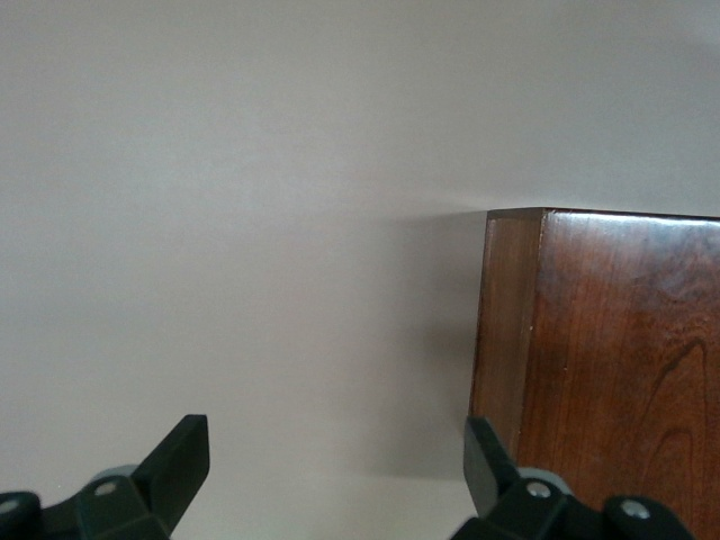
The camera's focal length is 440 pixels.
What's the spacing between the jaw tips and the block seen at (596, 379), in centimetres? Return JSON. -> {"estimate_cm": 34.5}
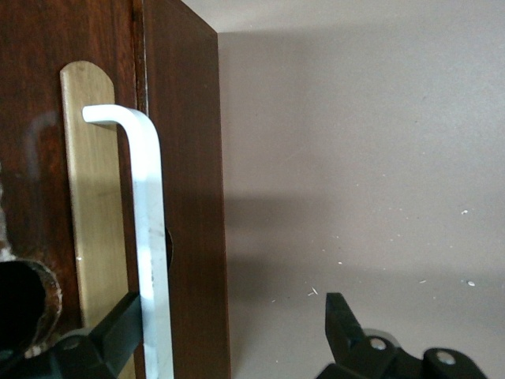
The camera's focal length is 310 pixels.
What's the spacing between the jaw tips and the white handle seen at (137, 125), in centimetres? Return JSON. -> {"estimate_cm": 10.5}
